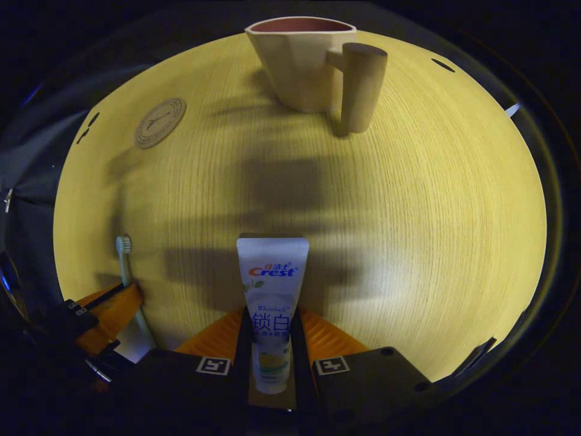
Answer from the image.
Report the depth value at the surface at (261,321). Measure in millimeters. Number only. 109
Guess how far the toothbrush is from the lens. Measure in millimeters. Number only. 167
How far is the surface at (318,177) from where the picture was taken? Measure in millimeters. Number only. 160
